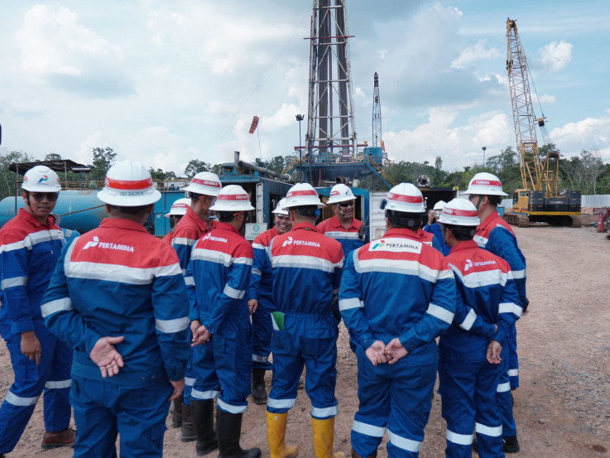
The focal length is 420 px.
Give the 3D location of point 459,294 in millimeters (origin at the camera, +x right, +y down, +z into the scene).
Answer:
(1012, 427, 2732)

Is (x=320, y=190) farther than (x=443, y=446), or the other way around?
(x=320, y=190)

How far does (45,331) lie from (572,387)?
520 centimetres

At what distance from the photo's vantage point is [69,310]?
235 cm

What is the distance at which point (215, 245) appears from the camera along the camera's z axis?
3.37 metres

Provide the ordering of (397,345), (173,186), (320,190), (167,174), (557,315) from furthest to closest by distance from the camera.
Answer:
(167,174), (173,186), (320,190), (557,315), (397,345)

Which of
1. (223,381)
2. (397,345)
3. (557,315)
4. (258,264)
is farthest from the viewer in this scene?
(557,315)

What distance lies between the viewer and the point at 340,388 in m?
4.65

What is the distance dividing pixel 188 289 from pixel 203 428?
3.71ft

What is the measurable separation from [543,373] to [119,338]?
4836 millimetres

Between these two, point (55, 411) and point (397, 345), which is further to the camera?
point (55, 411)

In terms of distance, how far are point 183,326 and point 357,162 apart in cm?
2002

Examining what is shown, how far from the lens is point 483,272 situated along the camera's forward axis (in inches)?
112

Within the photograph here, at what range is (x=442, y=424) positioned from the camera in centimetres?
391

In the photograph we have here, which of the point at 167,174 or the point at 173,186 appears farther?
the point at 167,174

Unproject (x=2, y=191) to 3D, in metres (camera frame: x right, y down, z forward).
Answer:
(-35.86, -4.43, 51.24)

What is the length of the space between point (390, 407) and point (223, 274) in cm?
157

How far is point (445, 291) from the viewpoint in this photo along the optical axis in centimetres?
257

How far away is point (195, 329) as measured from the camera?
334 cm

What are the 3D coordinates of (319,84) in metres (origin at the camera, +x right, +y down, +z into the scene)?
(0.89, -8.52, 24.97)

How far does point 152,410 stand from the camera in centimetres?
231

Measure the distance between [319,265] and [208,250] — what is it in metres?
0.91

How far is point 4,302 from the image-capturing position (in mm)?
3155
